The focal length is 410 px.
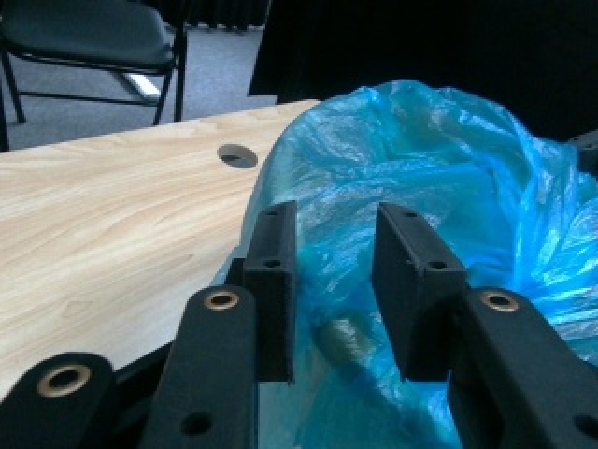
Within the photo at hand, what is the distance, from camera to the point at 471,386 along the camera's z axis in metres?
0.070

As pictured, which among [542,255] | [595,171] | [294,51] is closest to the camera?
[542,255]

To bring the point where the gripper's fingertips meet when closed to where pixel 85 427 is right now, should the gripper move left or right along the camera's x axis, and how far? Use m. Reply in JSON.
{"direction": "left", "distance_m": 0.035}

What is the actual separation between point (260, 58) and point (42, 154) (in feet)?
4.184

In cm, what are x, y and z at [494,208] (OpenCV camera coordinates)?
(8.1, -0.7, 16.7)

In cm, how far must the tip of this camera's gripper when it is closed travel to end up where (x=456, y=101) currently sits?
14.2

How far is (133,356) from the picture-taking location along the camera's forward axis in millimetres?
281

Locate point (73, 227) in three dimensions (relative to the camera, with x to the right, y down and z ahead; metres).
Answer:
(-0.191, 0.002, 0.343)

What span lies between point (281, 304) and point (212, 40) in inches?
99.16

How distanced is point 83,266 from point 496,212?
11.66 inches

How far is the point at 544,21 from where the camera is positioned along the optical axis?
3.677ft

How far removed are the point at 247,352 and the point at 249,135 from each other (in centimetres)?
50.1

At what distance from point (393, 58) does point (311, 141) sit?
1511 millimetres

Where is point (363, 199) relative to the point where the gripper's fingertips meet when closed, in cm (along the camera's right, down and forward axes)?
(1.5, -1.7, 4.0)

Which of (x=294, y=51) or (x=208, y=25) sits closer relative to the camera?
(x=294, y=51)

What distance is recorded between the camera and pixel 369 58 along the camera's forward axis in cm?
153.6

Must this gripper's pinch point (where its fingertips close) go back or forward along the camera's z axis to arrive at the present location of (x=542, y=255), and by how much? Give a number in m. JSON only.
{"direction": "forward", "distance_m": 0.058}

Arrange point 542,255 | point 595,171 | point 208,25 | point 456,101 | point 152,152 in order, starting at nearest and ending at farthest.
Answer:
1. point 542,255
2. point 456,101
3. point 595,171
4. point 152,152
5. point 208,25

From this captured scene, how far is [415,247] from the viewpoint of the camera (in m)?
0.083

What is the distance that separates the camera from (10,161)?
374 mm

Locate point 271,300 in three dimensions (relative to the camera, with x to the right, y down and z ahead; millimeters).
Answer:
(-5, 14, 77)

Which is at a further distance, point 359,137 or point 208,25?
point 208,25

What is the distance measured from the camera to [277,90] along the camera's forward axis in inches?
63.64

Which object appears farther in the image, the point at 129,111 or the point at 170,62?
the point at 129,111

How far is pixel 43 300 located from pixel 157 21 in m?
1.090

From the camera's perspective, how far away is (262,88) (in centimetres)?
160.9

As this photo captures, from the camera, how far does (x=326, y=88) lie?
5.310 ft
